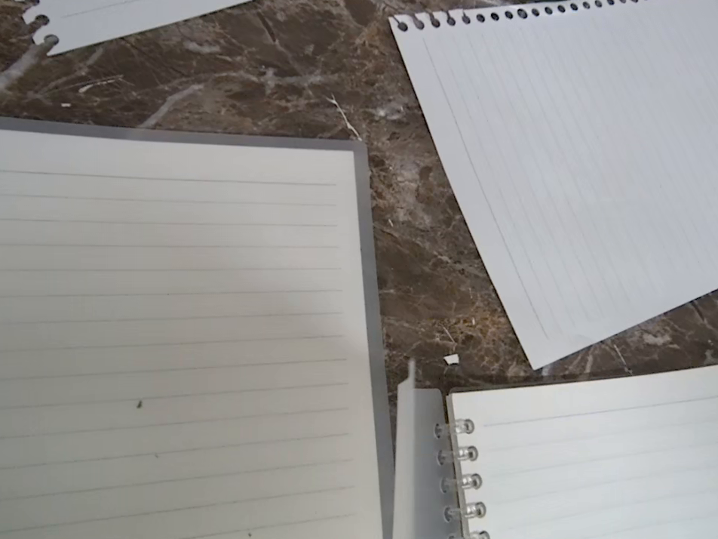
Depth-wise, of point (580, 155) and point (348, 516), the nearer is point (348, 516).
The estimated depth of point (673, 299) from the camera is 243 mm.
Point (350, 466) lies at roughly 188 mm from the camera.
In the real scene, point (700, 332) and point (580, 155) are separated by 104 mm, point to point.
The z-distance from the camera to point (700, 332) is 240 mm.
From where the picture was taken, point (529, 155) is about 254 mm away.
